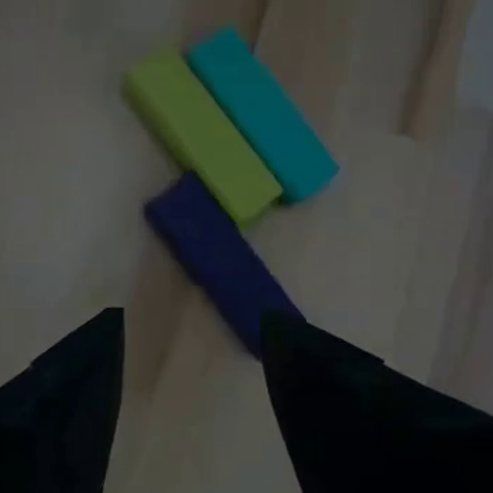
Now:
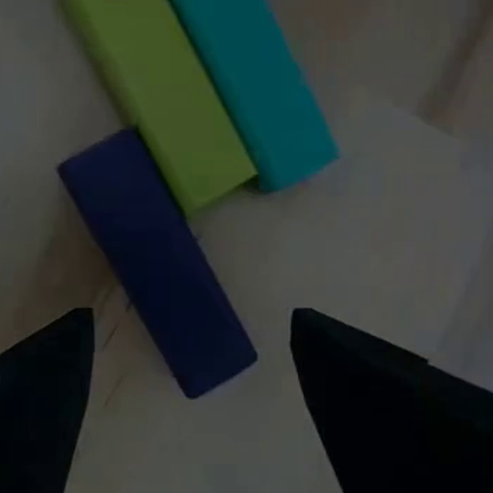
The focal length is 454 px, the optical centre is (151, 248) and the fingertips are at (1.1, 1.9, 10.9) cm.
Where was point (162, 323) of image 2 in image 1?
[234, 307]
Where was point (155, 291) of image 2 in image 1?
[225, 284]
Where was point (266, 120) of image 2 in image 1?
[283, 151]
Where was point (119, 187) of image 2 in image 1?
[188, 213]
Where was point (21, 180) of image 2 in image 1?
[115, 219]
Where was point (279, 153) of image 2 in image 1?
[295, 173]
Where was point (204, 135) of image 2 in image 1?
[241, 168]
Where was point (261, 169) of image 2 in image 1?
[284, 186]
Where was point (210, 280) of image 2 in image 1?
[265, 270]
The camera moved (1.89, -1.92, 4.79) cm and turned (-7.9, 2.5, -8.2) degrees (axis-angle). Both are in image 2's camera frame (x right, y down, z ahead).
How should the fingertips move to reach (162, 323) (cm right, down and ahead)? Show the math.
Match in image 1: (234, 307)
Lens distortion: small
Corrected for the turn = (234, 307) rotated by (7.9, -2.5, 8.2) degrees = (208, 254)
Shift in y = 254 - 323 = -69 px
Pixels from centre = 254 - 248 = 6 px
Depth = (focal length · move down - pixels from centre · move ahead) / shift = (454 · (-1.92) - 6 · 4.79) / (-69) = (-871.68 - 28.74) / (-69) = -900.42 / (-69) = 13.0 cm
Right of the camera = (x - centre x) · depth / focal length = (162 - 151) · 13.0 / 454 = 0.3 cm
Down from the camera = (y - centre y) · depth / focal length = (323 - 248) · 13.0 / 454 = 2.1 cm
Offset = (right, down, depth) - fingertips = (0.3, 2.1, 13.0) - (1.1, 1.9, 10.9) = (-0.8, 0.2, 2.1) cm
Is that point where the fingertips would close? no
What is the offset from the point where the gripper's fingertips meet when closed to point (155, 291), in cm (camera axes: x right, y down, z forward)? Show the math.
Match in image 1: (225, 284)
Lens distortion: small
Corrected for the turn = (225, 284) rotated by (7.9, -2.5, 8.2) degrees = (203, 230)
Shift in y = 230 - 291 = -61 px
Pixels from centre = 230 - 248 = -18 px
Depth = (focal length · move down - pixels from centre · move ahead) / shift = (454 · (-1.92) - (-18) · 4.79) / (-61) = (-871.68 - (-86.22)) / (-61) = -785.46 / (-61) = 12.9 cm
Right of the camera = (x - centre x) · depth / focal length = (155 - 151) · 12.9 / 454 = 0.1 cm
Down from the camera = (y - centre y) · depth / focal length = (291 - 248) · 12.9 / 454 = 1.2 cm
Offset = (right, down, depth) - fingertips = (0.1, 1.2, 12.9) - (1.1, 1.9, 10.9) = (-1.0, -0.7, 2.0) cm
Is that point where the fingertips would close? no
